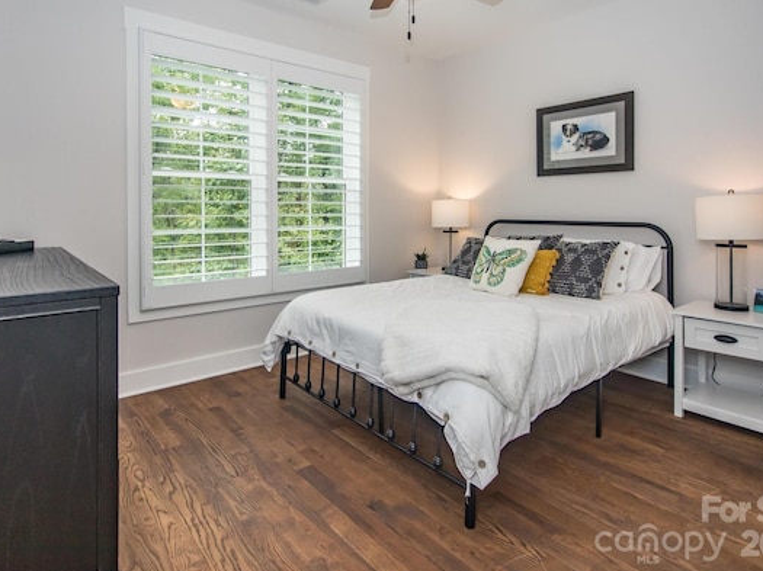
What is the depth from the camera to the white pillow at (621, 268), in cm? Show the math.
Edges: (625, 241), (611, 294)
Actual size across the line of sight ≈ 37.3 cm
Size in the image = √((625 - 611)² + (294 - 241)²) = 55 px
Focal length ≈ 470 px
Distance = focal length × actual size / size in the image = 470 × 37.3 / 55 = 318.7 cm
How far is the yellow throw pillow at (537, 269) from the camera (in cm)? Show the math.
Edges: (546, 249), (533, 294)
Actual size across the line of sight ≈ 31.7 cm
Size in the image = √((546 - 533)² + (294 - 249)²) = 47 px
Distance = focal length × actual size / size in the image = 470 × 31.7 / 47 = 317.0 cm
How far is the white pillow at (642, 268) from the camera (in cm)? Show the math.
Edges: (643, 245), (643, 291)
Actual size across the line of sight ≈ 31.5 cm
Size in the image = 291 - 245 = 46 px
Distance = focal length × actual size / size in the image = 470 × 31.5 / 46 = 321.8 cm
